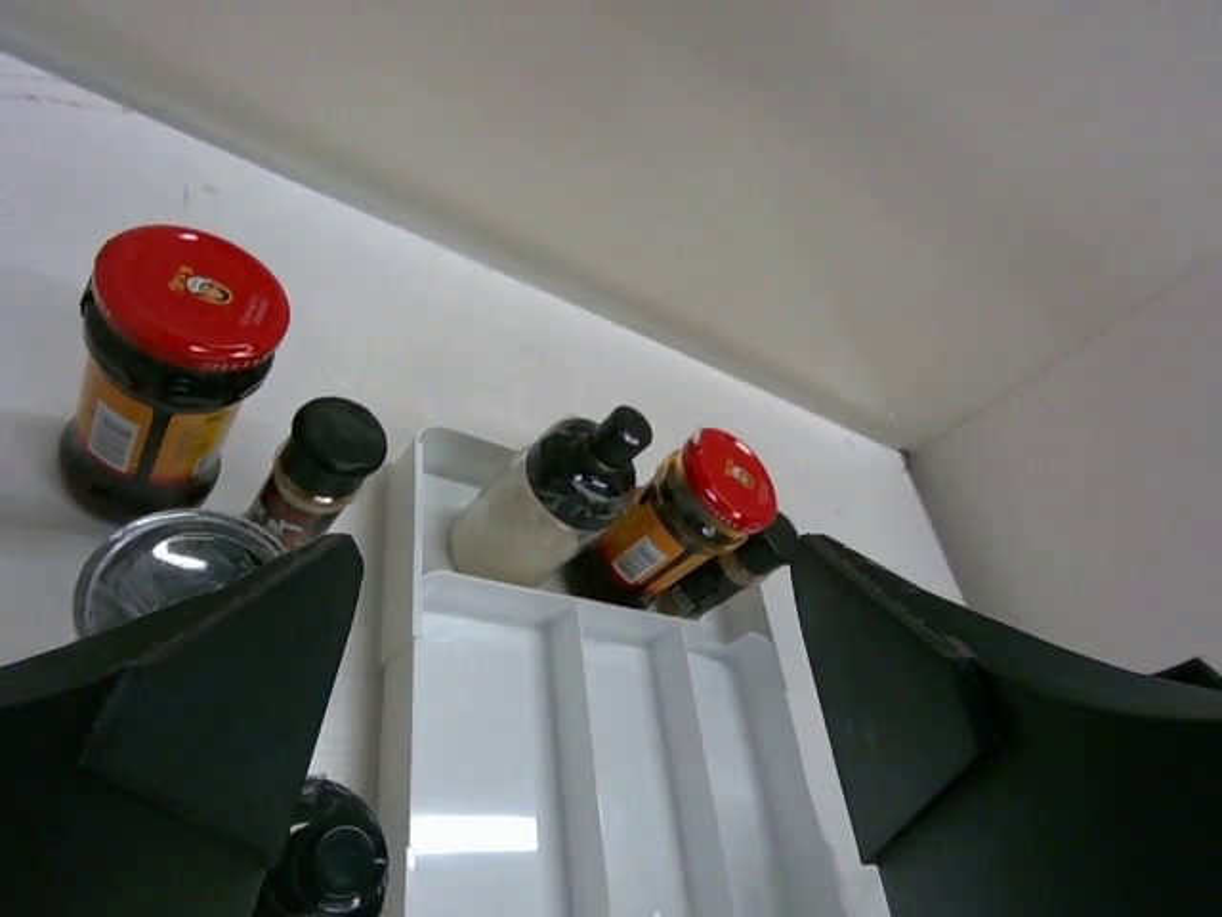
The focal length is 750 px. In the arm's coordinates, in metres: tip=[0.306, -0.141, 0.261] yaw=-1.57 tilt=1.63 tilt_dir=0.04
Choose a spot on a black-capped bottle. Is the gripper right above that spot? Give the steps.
Black-capped bottle: at (333, 870)
Spot straight below the gripper: (227, 855)
Gap right in the image ≈ 0.001 m
Gap up in the image ≈ -0.034 m
Image right, in the arm's axes = (cos(yaw), sin(yaw)) = (cos(-1.57), sin(-1.57)) = (0.001, -1.000)
Image up, in the arm's axes = (-sin(yaw), cos(yaw)) = (1.000, 0.001)
Move = gap right × image right + gap up × image up = 0.001 × (0.001, -1.000) + (-0.034) × (1.000, 0.001) = (-0.034, -0.001) m
Goal = tip + move = (0.306, -0.141) + (-0.034, -0.001) = (0.272, -0.142) m
Distance to move = √((-0.034)² + (-0.001)²) = 0.034 m
Lined up (within 0.02 m)? 0.034 ≥ 0.02, so no
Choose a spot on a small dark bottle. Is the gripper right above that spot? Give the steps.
Small dark bottle: at (325, 459)
Spot straight below the gripper: (227, 855)
Gap right in the image ≈ -0.030 m (measured in the arm's xy plane; from this camera angle, the point appears right of the landing spot)
Gap up in the image ≈ 0.120 m
Image right, in the arm's axes = (cos(yaw), sin(yaw)) = (cos(-1.57), sin(-1.57)) = (0.001, -1.000)
Image up, in the arm's axes = (-sin(yaw), cos(yaw)) = (1.000, 0.001)
Move = gap right × image right + gap up × image up = -0.030 × (0.001, -1.000) + 0.120 × (1.000, 0.001) = (0.120, 0.030) m
Goal = tip + move = (0.306, -0.141) + (0.120, 0.030) = (0.426, -0.111) m
Distance to move = √(0.120² + 0.030²) = 0.124 m
Lined up (within 0.02 m)? 0.124 ≥ 0.02, so no
